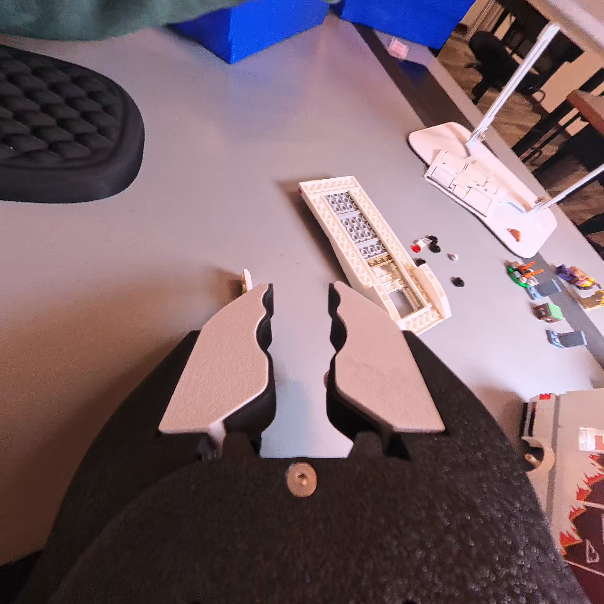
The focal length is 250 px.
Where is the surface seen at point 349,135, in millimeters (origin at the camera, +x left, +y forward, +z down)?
(-57, 306, -200)

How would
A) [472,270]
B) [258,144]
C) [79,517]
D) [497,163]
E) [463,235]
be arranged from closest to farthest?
[79,517] → [258,144] → [472,270] → [463,235] → [497,163]

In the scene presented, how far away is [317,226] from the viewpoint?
228 millimetres

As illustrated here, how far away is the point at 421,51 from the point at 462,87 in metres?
3.15

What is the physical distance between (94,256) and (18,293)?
40 millimetres

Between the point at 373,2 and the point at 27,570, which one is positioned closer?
the point at 27,570

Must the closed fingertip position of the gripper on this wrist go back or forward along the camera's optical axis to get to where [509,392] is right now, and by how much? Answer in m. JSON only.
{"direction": "forward", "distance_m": 0.073}

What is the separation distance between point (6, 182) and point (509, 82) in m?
0.49

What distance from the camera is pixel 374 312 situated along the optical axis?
0.10 metres

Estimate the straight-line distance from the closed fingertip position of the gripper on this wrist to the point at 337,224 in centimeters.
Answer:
9.7

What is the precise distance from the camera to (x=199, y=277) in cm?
17.3

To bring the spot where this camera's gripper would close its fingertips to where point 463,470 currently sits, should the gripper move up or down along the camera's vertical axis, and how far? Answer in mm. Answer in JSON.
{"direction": "down", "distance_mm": 45}

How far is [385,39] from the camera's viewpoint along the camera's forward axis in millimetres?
484

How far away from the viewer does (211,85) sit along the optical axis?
262mm

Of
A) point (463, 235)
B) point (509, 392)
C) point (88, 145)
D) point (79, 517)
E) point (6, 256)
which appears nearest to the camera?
point (79, 517)

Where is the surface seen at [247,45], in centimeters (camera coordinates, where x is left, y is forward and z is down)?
(6.2, 29.1, -29.4)

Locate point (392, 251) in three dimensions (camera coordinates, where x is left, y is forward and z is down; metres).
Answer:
(-0.079, 0.223, -0.044)

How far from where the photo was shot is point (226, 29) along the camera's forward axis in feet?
0.83

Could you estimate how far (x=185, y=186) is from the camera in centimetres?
20.1

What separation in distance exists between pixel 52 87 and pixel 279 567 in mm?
289

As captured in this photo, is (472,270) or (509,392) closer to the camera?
(509,392)

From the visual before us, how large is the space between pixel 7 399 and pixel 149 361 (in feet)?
0.19

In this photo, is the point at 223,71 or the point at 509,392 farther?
the point at 223,71

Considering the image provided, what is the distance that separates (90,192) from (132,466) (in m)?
0.19

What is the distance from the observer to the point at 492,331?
0.24 metres

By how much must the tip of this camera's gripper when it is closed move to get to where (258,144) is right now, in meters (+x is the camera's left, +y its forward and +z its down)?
(0.043, 0.104, -0.146)

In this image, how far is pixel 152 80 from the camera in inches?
9.36
